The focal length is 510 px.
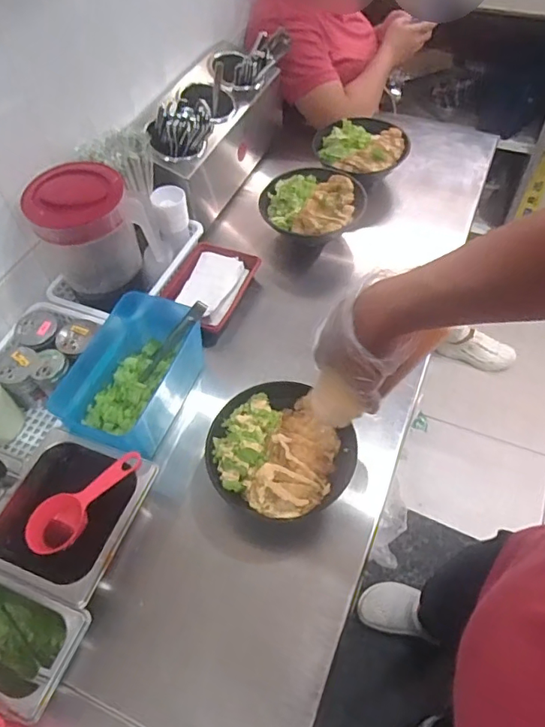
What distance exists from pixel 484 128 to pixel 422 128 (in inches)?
25.59

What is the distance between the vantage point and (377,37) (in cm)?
121.1

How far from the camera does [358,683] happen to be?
120.1 centimetres

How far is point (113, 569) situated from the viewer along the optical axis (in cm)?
66.5

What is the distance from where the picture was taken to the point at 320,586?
1.977ft

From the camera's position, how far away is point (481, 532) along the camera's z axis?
1392 mm

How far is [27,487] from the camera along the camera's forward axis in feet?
2.063

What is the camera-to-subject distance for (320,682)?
1.787ft

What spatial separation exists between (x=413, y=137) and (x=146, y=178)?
0.613 metres

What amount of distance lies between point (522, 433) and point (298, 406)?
114.0cm

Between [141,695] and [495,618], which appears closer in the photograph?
[495,618]

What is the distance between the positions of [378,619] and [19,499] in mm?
937

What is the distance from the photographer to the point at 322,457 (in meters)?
0.634

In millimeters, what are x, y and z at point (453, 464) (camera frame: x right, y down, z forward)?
(533, 297, 1507)

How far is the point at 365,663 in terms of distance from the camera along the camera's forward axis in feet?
4.022

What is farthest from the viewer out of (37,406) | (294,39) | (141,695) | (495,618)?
(294,39)

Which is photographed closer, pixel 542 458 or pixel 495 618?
pixel 495 618

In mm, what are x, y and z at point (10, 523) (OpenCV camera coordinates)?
(-310, 190, 606)

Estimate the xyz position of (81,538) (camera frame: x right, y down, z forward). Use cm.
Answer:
(-23.6, 21.6, 63.3)

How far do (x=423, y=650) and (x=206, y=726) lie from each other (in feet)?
2.899

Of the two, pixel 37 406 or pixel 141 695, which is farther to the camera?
pixel 37 406

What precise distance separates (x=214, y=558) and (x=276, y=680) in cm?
14.9

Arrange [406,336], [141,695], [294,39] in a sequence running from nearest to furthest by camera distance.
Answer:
[406,336] < [141,695] < [294,39]
